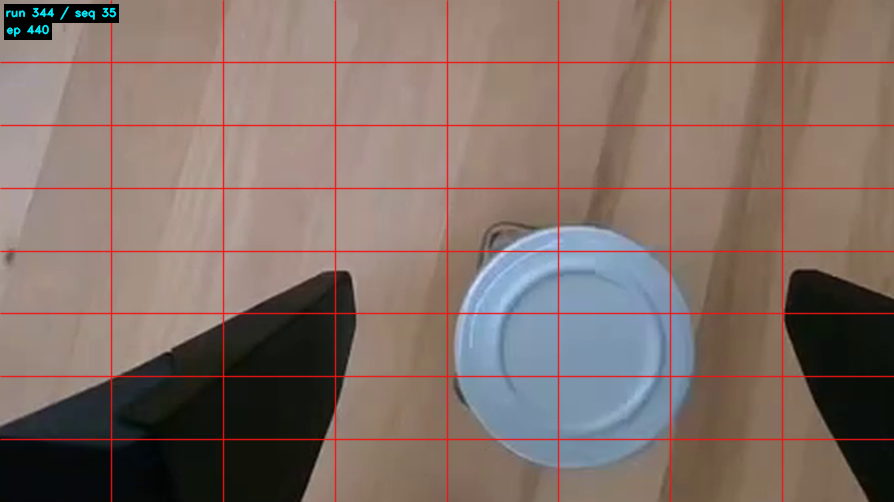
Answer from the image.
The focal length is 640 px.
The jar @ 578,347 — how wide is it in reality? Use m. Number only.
0.044
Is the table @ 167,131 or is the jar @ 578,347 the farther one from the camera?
table
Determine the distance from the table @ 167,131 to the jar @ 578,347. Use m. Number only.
0.175
